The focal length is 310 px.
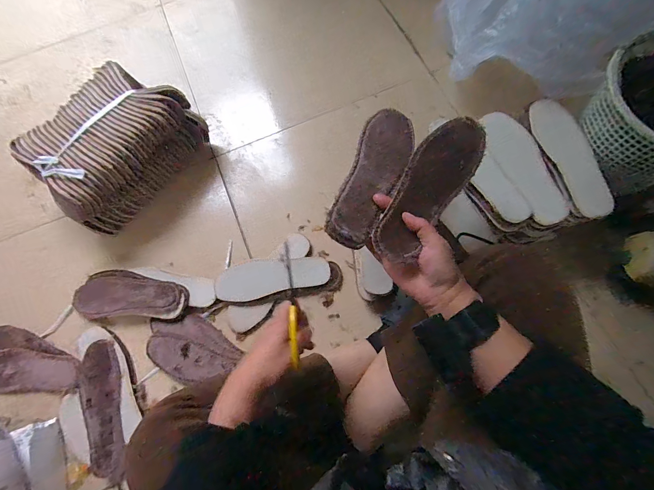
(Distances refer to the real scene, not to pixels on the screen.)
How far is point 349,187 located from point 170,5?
1.07 meters

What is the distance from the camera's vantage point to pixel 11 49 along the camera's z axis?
1002mm

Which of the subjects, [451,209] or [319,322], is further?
[319,322]

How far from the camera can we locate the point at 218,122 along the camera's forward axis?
0.82 metres

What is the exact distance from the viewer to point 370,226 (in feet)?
1.28

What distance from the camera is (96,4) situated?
1028 millimetres

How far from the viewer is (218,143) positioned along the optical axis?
802mm

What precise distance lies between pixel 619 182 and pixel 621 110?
130mm

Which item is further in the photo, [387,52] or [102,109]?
[387,52]

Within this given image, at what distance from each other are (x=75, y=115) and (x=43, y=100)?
0.38 metres

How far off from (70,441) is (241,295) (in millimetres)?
424

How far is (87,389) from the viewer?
0.64 m

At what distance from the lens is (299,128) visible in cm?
78.4

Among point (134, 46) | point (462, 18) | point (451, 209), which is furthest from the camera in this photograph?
point (134, 46)

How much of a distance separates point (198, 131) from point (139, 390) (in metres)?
0.59

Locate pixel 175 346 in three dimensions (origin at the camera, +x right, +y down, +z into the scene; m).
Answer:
(-0.311, 0.209, 0.641)

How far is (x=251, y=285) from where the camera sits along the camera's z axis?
646 millimetres

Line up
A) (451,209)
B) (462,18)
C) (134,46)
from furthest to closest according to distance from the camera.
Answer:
1. (134,46)
2. (462,18)
3. (451,209)

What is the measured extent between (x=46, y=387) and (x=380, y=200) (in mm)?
792

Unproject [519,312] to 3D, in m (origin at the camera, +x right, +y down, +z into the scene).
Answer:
(0.297, 0.105, 0.481)

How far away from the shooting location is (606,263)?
616 millimetres

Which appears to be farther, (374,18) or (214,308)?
(374,18)

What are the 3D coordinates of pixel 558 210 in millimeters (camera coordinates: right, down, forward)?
(428, -64, 572)
